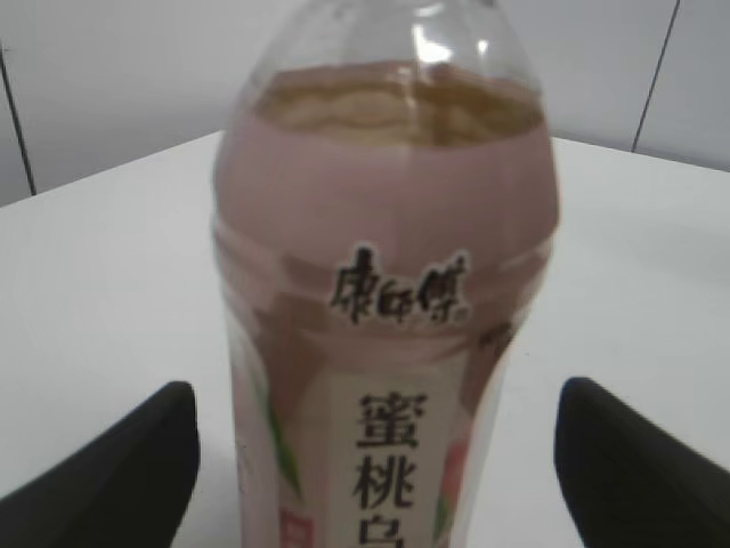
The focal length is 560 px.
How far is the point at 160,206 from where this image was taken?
448mm

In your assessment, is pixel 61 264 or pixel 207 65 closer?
pixel 61 264

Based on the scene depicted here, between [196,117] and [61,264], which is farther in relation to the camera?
[196,117]

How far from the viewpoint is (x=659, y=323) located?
340 mm

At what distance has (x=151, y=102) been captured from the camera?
0.58 meters

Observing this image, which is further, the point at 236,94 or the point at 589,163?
the point at 236,94

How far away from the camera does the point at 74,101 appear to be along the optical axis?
0.51 m

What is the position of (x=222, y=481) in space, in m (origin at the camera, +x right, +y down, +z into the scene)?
(-0.058, 0.092, 0.231)

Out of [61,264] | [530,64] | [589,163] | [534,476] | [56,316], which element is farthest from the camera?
[530,64]

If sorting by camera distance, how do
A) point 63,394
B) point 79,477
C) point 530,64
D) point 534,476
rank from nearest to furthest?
1. point 79,477
2. point 534,476
3. point 63,394
4. point 530,64

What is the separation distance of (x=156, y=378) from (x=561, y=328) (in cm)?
22.6

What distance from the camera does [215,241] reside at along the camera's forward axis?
392 millimetres

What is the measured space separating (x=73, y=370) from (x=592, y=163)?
49.1 cm

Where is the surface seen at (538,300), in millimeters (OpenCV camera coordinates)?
(110, 29, 355)

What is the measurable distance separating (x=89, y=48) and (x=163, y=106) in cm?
9.4

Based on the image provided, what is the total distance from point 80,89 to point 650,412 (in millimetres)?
514

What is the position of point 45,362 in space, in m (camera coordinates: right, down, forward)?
(-0.163, 0.055, 0.289)

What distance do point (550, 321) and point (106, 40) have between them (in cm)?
45.7

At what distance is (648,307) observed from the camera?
0.35 meters

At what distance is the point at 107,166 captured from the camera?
558 mm

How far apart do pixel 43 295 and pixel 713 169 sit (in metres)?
0.59

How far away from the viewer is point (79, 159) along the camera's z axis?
0.53 metres

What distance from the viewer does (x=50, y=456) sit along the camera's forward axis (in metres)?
0.24
